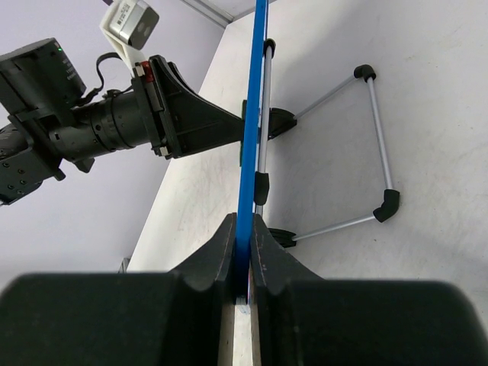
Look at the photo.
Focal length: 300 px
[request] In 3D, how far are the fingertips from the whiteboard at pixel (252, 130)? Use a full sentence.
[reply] The whiteboard at pixel (252, 130) is located 47 mm from the end effector's fingertips.
